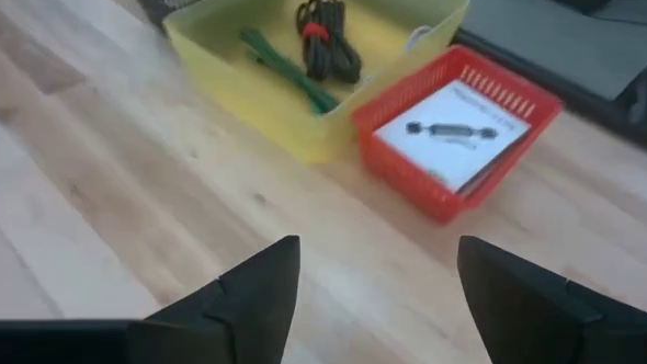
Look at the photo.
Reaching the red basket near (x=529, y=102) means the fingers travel 0.151 m to the right, 0.015 m up and 0.227 m forward.
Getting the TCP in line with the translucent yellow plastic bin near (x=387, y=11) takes 0.038 m to the right and 0.105 m up.
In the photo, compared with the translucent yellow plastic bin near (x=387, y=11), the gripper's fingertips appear lower.
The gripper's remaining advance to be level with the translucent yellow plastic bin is 0.391 m.
